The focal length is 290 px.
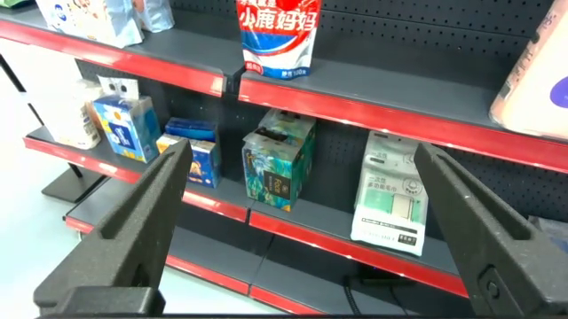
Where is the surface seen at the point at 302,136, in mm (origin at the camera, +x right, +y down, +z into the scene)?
(41, -69, 722)

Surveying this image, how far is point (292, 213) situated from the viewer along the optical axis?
0.780 metres

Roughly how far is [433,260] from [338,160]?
0.362m

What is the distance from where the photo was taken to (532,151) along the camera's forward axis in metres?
0.430

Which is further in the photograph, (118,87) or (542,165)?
(118,87)

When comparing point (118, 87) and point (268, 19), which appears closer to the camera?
point (268, 19)

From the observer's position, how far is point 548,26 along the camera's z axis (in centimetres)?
37.9

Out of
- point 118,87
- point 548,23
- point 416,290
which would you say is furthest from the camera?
point 416,290

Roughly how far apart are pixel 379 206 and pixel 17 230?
1496 millimetres

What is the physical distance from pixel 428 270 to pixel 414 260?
0.126 feet

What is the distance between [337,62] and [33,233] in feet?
4.731

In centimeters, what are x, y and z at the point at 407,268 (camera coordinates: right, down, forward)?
(29.1, 25.0, 69.5)

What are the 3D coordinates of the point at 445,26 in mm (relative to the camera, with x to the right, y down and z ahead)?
(341, -296, 618)

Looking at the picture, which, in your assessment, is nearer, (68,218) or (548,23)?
(548,23)

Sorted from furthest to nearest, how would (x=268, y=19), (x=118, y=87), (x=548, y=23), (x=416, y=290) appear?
(x=416, y=290) → (x=118, y=87) → (x=268, y=19) → (x=548, y=23)

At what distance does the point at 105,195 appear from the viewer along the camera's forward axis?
1.219 metres

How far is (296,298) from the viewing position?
956mm

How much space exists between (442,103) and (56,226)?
1.530m

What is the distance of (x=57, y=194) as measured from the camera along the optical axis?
136.7 cm

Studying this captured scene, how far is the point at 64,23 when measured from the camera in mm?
603

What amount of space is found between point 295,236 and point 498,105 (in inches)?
20.16

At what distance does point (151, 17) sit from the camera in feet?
2.085

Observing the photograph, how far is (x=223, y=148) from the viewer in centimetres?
95.8
